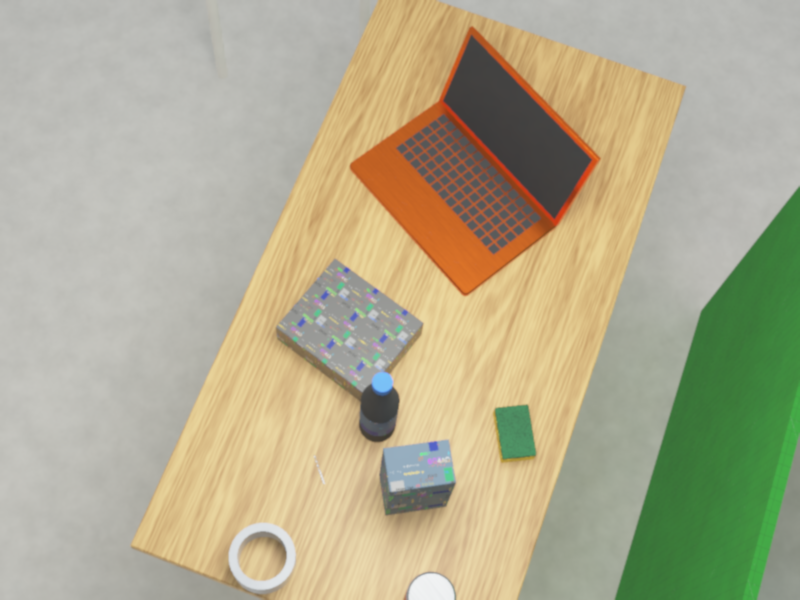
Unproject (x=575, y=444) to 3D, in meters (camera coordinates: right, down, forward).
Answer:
(0.422, 0.348, 2.953)

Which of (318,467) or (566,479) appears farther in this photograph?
(566,479)

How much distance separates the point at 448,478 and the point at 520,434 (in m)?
0.221

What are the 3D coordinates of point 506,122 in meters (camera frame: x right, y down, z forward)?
(0.182, -0.303, 2.099)

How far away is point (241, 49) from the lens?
3306 mm

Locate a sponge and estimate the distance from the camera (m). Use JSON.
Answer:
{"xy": [514, 433], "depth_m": 1.977}

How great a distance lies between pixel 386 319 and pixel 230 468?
0.347 m

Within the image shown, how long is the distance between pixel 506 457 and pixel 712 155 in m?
1.590

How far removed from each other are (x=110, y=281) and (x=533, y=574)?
1249mm

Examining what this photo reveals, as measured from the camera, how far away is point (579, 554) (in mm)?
2858

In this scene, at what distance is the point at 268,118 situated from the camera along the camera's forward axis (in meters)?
3.233

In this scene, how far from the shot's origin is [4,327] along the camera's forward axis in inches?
117.62

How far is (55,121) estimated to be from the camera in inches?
125.92

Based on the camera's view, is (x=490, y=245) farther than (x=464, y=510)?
Yes

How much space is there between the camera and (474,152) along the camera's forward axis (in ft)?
7.146

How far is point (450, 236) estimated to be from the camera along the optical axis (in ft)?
6.944

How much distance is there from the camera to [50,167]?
3.150 metres

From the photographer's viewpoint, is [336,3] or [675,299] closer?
[675,299]
